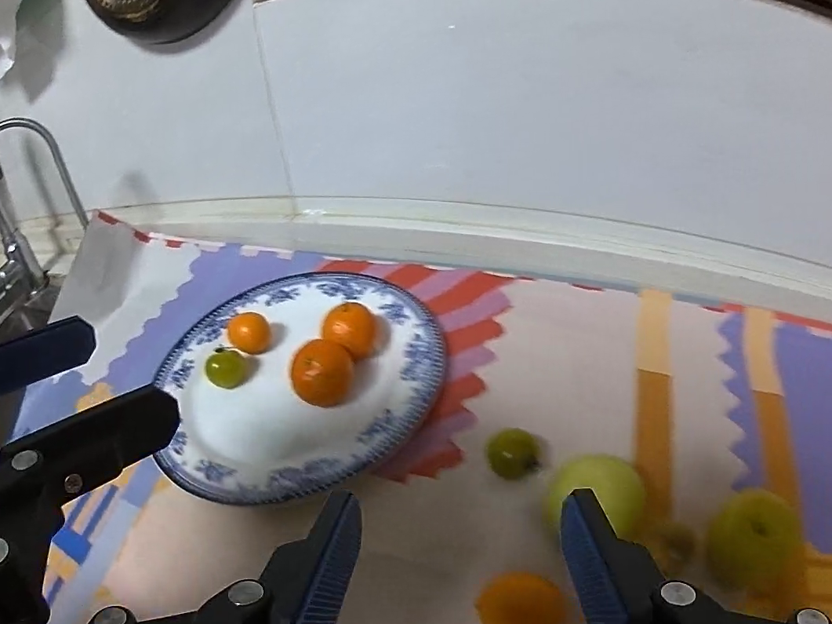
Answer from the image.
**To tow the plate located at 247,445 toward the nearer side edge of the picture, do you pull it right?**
no

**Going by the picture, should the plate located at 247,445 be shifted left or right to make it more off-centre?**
left

